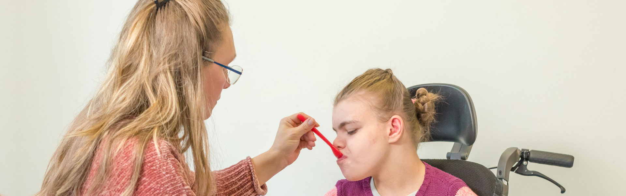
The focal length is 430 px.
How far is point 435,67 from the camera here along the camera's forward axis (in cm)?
152

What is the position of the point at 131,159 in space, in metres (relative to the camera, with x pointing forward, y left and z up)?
(0.78, 0.33, -0.11)

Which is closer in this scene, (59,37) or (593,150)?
(593,150)

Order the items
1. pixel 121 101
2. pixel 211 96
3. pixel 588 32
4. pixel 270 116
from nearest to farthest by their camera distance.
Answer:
pixel 121 101 → pixel 211 96 → pixel 588 32 → pixel 270 116

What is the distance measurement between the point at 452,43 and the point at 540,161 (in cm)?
49

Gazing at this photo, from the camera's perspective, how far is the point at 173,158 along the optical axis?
814 mm

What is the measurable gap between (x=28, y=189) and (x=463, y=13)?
205cm

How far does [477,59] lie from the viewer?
1.47 m

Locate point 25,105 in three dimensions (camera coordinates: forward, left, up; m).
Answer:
(1.99, 1.32, -0.03)

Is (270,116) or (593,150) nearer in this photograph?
(593,150)

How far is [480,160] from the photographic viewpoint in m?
1.52

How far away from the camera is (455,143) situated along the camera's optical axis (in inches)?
50.7

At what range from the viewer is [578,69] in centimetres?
139

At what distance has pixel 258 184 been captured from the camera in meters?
1.20

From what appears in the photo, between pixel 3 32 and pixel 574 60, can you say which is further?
pixel 3 32

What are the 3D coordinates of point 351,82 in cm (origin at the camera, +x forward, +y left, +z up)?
(125, -11, 5)

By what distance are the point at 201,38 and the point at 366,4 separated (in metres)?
0.82

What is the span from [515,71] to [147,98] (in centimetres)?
116

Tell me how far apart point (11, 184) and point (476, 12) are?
214cm

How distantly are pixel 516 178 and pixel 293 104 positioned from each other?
2.80 feet

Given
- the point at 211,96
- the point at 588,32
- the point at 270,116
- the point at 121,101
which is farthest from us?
the point at 270,116

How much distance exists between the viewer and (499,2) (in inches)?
56.7

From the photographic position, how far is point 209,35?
0.95 meters
